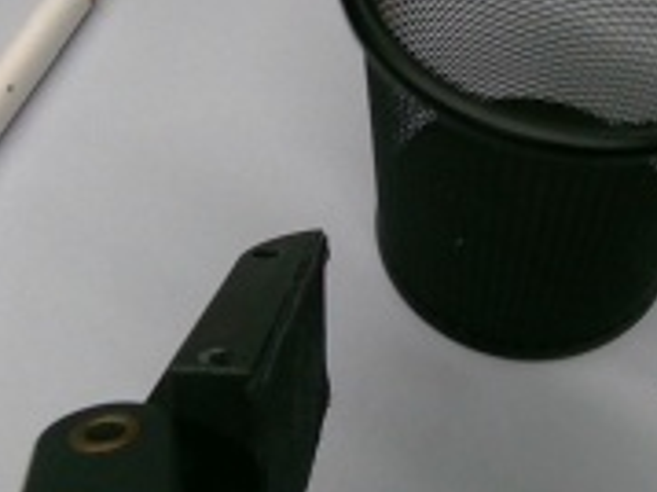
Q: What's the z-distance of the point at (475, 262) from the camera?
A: 169 mm
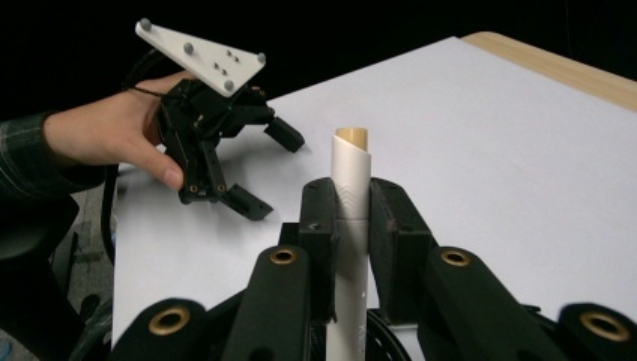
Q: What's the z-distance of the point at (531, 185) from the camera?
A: 276 mm
